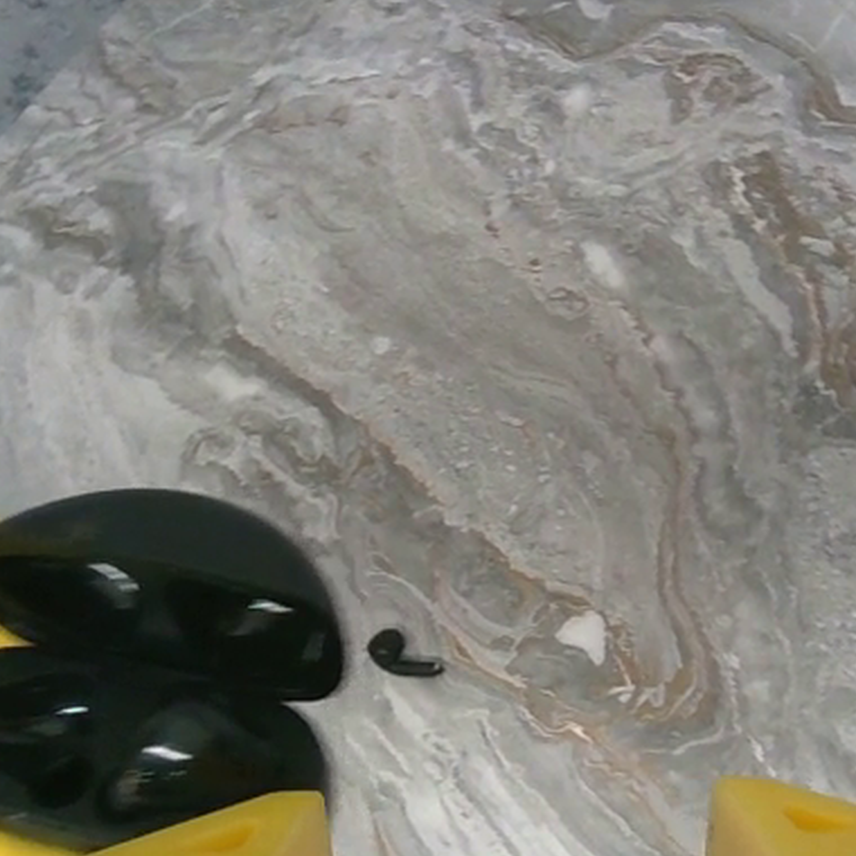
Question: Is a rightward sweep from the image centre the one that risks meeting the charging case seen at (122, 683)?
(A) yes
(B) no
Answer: (B)

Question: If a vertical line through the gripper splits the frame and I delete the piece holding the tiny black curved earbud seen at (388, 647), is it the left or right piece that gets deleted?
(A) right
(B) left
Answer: (B)

